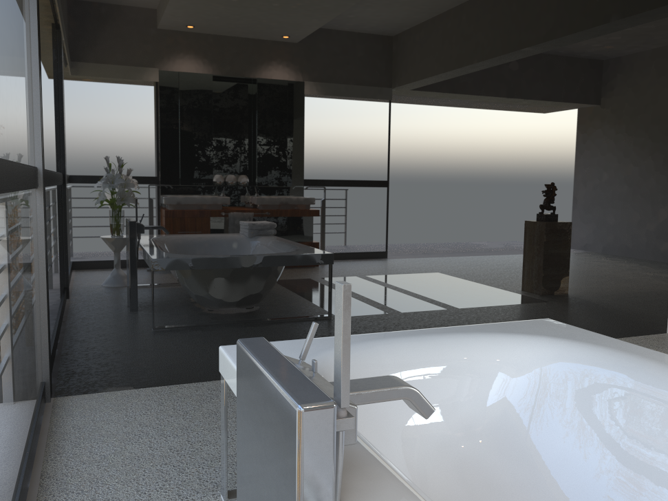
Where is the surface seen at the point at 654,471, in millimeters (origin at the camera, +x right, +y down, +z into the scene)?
(885, 611, 1688)

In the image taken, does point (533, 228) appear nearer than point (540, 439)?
No

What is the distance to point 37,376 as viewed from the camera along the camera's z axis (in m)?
3.76

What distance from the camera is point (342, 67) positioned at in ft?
10.7

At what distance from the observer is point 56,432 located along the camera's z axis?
8.20ft

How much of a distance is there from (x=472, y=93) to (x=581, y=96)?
819 mm

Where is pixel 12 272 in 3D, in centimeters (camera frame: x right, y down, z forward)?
(-168, 11, 320)

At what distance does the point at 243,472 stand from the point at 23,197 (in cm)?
292

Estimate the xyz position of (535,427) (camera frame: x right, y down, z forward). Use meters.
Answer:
(0.66, 0.58, 2.01)

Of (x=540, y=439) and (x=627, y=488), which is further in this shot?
(x=540, y=439)

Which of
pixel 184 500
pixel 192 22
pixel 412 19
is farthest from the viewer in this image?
pixel 412 19

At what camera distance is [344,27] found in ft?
10.6

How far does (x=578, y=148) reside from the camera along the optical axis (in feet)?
12.8

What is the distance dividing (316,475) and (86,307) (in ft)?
7.65

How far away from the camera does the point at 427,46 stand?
11.2ft

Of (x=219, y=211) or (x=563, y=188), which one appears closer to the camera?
(x=219, y=211)

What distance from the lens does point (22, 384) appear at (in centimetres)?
323

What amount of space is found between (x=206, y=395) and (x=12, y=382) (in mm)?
977

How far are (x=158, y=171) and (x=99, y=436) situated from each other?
1.24 m

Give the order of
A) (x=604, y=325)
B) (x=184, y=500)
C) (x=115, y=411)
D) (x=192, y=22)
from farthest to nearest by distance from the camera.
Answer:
(x=604, y=325) → (x=192, y=22) → (x=115, y=411) → (x=184, y=500)

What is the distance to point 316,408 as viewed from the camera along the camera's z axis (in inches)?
34.2

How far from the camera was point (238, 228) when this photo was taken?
3138 millimetres

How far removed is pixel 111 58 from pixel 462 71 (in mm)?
1917
